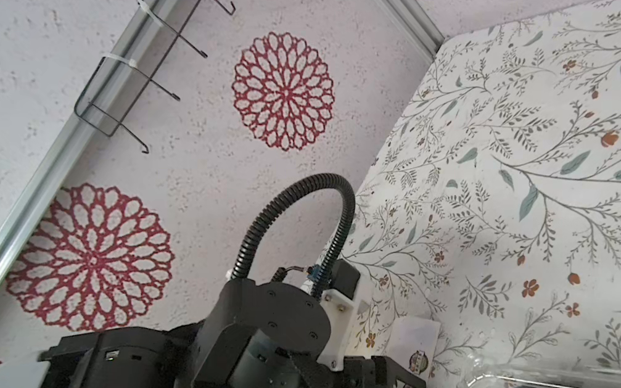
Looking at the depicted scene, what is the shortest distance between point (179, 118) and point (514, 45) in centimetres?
49.2

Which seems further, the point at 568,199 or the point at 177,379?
the point at 568,199

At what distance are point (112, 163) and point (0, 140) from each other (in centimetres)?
12.0

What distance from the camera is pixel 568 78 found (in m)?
0.44

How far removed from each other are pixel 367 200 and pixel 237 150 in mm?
225

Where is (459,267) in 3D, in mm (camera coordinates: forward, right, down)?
(425, 164, 74)

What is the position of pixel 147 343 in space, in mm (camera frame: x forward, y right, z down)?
(262, -97, 86)

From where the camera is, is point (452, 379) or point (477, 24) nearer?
point (452, 379)

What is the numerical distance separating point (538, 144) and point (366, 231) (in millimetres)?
272

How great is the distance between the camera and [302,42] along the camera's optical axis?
731 mm

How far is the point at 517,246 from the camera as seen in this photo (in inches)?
14.87

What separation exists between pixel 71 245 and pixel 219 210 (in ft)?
0.67

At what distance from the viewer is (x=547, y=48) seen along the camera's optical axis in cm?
49.7

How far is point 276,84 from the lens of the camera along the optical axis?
726 millimetres

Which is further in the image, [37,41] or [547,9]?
[37,41]

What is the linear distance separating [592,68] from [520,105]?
8.5cm

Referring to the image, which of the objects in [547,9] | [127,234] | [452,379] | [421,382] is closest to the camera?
[421,382]

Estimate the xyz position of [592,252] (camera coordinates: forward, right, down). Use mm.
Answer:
(311, 237, 45)

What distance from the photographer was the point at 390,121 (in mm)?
806

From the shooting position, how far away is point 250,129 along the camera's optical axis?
28.32 inches

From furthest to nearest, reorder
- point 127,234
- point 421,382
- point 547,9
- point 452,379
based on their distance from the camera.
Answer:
point 127,234 > point 547,9 > point 452,379 > point 421,382

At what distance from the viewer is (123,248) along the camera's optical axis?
67.4 cm

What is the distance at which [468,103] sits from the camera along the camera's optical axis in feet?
1.89
